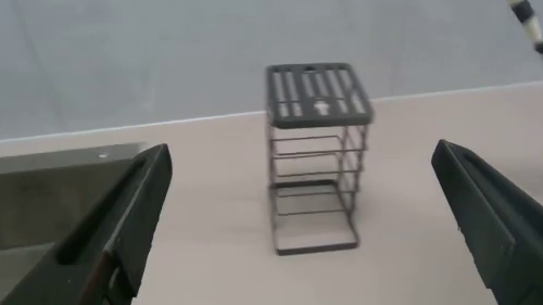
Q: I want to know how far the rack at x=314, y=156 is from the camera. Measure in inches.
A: 26.0 inches.
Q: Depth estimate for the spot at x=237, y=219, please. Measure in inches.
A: 19.8 inches.
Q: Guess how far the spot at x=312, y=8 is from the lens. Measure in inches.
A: 28.8 inches.
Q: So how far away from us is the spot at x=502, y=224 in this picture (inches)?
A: 3.4 inches.
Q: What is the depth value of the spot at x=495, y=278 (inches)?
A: 3.5 inches.
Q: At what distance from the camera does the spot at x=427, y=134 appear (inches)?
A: 28.5 inches.
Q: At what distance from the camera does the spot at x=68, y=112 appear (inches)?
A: 28.9 inches.
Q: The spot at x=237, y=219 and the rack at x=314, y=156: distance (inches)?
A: 8.7 inches.
